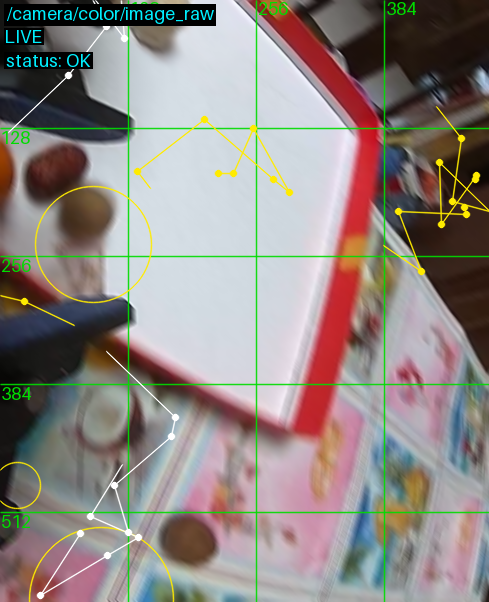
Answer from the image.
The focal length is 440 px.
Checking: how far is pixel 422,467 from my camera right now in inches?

14 inches

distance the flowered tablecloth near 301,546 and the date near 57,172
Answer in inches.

10 inches

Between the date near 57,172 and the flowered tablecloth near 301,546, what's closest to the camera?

the date

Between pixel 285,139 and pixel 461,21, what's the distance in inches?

38 inches

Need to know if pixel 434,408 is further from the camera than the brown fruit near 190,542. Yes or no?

yes

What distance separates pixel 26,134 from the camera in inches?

6 inches

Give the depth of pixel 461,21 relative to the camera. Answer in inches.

34 inches

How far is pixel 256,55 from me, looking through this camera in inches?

11 inches

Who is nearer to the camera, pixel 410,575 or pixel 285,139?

pixel 285,139

